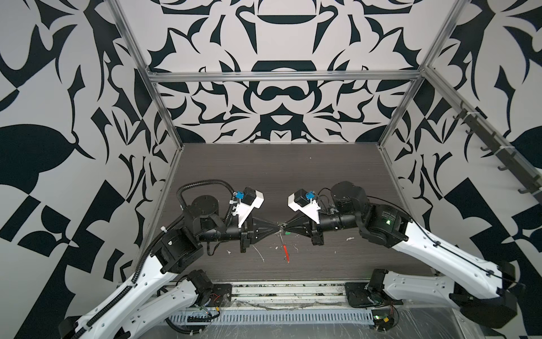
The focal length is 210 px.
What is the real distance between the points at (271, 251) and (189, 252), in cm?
45.9
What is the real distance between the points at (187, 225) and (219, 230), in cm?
7.5
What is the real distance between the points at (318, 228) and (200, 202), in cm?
28.9
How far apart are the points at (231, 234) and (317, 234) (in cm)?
20.4
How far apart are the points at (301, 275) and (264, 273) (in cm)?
13.5
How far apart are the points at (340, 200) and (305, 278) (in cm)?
47.0
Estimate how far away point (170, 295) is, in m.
0.580
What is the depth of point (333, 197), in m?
0.477
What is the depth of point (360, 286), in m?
0.766
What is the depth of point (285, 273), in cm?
80.1
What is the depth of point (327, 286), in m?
0.779
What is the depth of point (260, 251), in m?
0.852
